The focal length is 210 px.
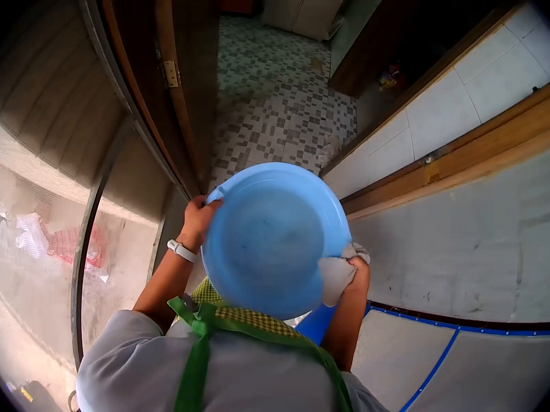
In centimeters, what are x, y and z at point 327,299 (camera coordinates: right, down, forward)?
(12.1, 21.6, 44.5)

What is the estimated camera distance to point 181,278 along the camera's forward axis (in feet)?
1.15

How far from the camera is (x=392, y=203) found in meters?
0.65

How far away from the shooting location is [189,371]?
148 millimetres

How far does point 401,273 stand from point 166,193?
896 millimetres

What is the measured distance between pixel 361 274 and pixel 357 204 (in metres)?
0.49

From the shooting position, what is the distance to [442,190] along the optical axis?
17.94 inches

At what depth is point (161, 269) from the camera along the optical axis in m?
0.33

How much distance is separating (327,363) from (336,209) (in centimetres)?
39.7

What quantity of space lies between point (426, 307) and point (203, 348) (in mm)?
554

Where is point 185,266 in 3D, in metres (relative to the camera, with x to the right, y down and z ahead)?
(-0.165, 0.111, 0.355)

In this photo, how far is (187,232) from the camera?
1.182 feet

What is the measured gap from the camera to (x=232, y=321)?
0.26m

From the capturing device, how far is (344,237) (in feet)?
1.74

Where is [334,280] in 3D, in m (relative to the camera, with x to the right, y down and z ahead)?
(0.135, 0.170, 0.451)

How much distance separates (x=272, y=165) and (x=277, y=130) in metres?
1.15

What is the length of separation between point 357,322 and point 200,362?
1.086ft

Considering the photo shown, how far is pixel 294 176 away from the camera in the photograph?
0.54 m
